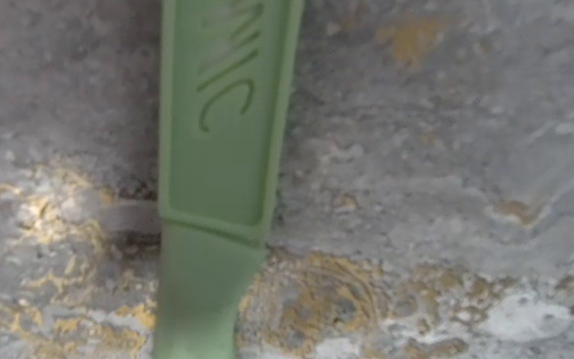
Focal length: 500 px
So is pixel column 160, row 8 further from the camera than 0.03 metres, would you say? Write 1 for yes and 0 for no. Answer: 1
Depth of pixel column 380, row 86 from the viewer? Measure in meters. Just the number. Answer: 0.085
Could you estimate how far pixel column 256, row 260 is from the camera? Measure in meters. Just the number. Answer: 0.091
distance camera pixel column 136, row 137
Measure in meters. Just the number. Answer: 0.082
